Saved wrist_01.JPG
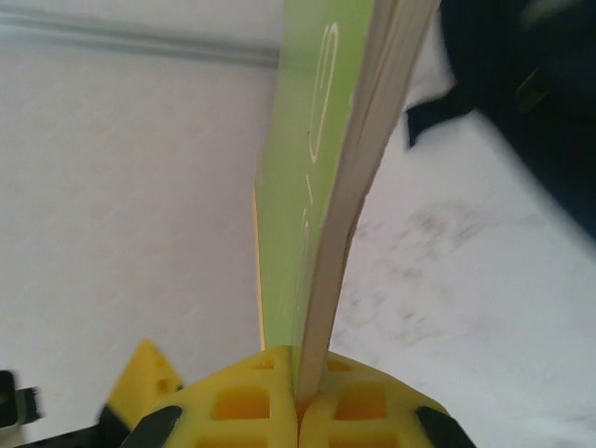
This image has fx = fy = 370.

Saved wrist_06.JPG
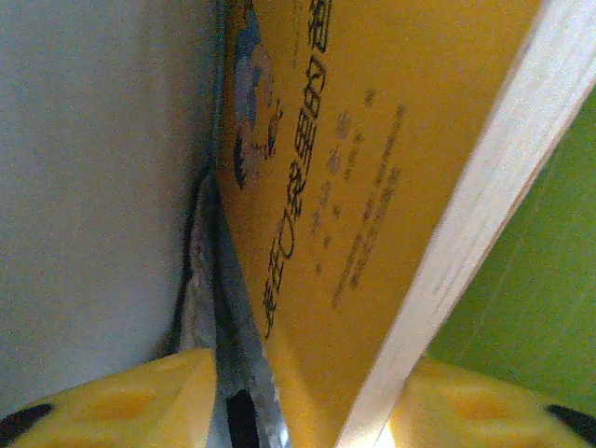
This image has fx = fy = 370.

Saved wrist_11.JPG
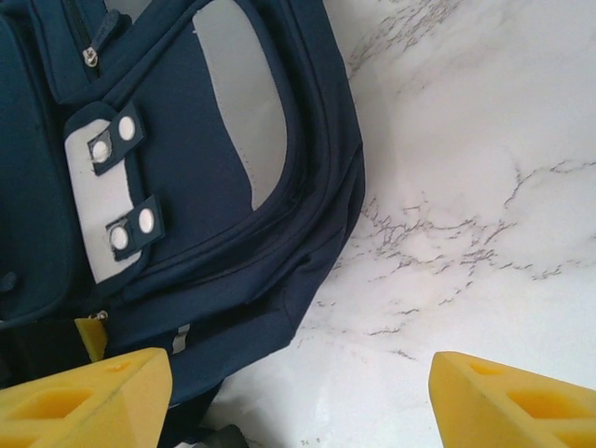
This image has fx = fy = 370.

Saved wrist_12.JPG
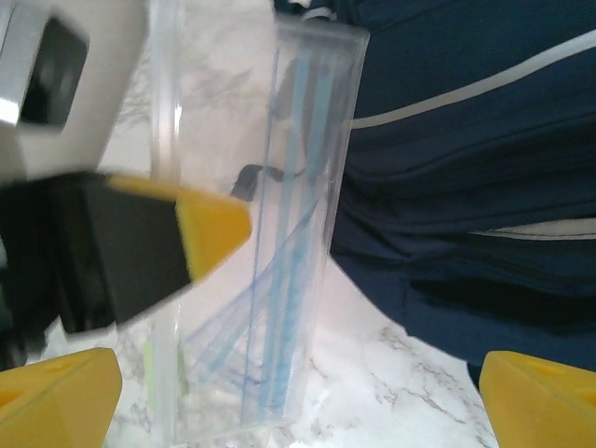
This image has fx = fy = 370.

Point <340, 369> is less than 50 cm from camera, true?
yes
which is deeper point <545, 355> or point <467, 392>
point <467, 392>
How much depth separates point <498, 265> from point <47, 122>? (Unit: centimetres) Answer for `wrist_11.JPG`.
9.2
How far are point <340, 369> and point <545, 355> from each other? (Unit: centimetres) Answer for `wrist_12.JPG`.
17.0
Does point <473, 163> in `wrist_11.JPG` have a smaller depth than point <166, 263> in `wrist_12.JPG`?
no
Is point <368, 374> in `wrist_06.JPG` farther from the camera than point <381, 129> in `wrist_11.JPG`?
no
